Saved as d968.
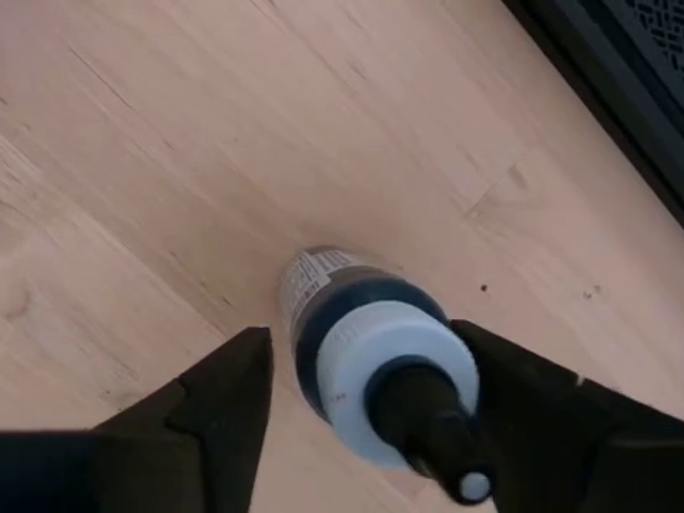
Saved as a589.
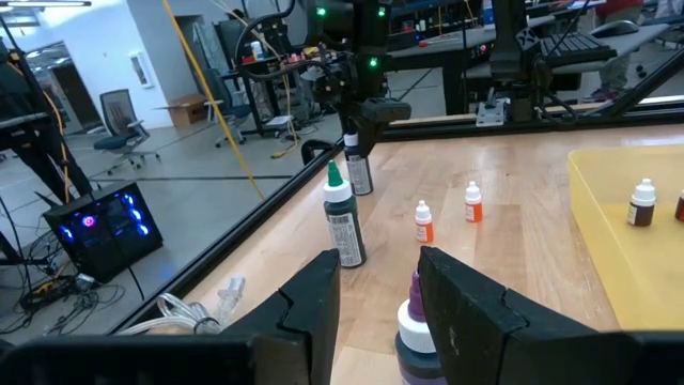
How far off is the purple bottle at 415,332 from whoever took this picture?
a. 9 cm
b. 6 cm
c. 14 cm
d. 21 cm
d
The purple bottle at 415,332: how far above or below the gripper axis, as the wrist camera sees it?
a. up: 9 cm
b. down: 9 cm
b
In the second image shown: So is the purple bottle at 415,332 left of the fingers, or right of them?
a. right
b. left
a
